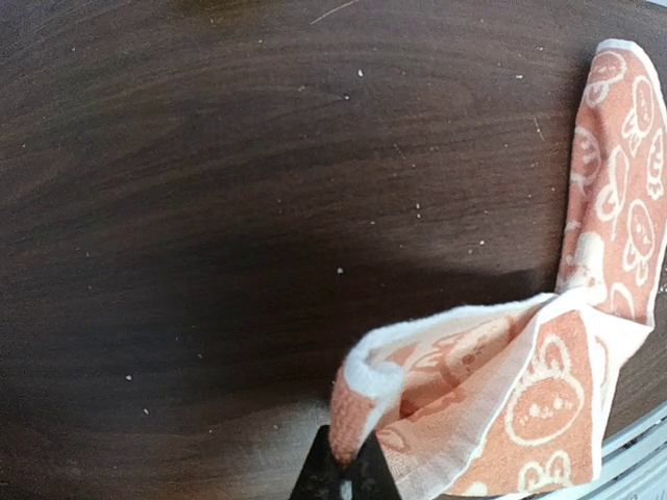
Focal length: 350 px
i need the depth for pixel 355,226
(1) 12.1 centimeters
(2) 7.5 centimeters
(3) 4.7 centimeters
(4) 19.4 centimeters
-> (4)
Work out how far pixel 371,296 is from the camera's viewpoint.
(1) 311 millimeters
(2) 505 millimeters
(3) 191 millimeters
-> (3)
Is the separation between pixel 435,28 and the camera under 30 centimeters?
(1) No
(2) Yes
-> (2)
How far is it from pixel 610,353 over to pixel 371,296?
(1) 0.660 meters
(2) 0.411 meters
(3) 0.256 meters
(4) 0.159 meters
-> (4)
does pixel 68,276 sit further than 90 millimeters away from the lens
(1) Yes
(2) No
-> (1)
